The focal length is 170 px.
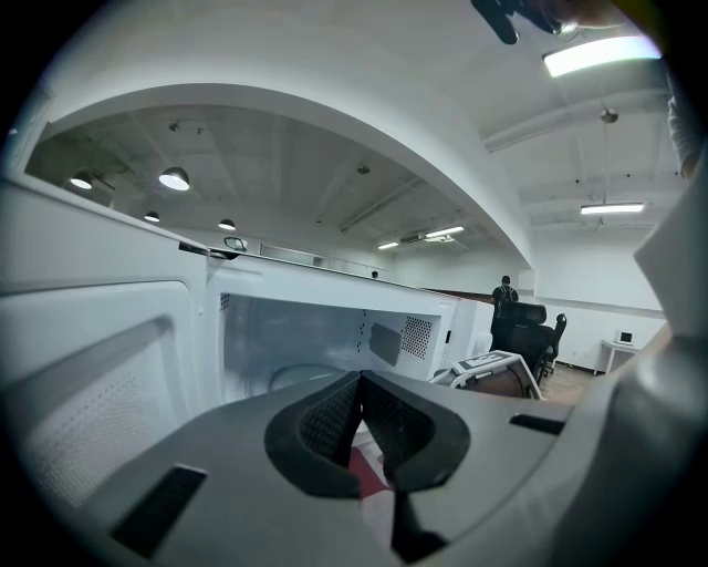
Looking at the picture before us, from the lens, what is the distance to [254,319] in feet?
1.107

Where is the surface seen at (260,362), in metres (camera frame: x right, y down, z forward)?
(-0.202, 0.161, 0.306)

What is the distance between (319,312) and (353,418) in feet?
1.101

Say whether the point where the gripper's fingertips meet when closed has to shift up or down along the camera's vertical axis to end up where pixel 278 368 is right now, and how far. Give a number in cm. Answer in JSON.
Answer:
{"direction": "down", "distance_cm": 12.0}

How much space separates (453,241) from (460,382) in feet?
16.533

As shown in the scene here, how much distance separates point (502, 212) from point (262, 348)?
3.158 m

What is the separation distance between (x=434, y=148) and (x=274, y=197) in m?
4.134

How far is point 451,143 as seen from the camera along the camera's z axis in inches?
54.42

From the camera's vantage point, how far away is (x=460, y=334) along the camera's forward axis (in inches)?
9.61

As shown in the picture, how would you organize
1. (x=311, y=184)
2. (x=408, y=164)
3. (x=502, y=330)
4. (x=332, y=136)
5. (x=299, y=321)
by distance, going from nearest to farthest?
(x=299, y=321) < (x=502, y=330) < (x=408, y=164) < (x=332, y=136) < (x=311, y=184)

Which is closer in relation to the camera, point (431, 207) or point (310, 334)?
point (310, 334)

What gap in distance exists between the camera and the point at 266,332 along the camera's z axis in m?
0.353

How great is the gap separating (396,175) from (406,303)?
3377mm

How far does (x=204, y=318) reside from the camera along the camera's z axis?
0.101 metres

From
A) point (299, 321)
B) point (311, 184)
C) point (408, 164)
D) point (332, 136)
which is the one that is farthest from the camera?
point (311, 184)

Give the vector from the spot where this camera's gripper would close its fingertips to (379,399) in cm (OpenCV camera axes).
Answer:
(0.5, 0.9, -2.8)

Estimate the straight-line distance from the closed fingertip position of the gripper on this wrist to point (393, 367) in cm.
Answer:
24.0

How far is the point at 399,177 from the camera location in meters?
2.794

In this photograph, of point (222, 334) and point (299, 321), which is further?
point (299, 321)

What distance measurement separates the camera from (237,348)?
11.16 inches

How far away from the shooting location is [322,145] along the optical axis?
2.274 meters

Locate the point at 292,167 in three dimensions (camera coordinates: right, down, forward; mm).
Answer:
(-1290, -2393, 2836)

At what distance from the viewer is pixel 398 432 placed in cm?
6.7

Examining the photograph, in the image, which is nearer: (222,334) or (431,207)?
(222,334)

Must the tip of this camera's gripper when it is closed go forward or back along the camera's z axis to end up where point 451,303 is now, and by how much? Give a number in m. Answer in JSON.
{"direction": "forward", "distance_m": 0.138}

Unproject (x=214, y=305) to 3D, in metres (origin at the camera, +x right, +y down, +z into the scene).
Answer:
(-0.110, 0.015, 0.106)

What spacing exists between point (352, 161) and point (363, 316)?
10.289 ft
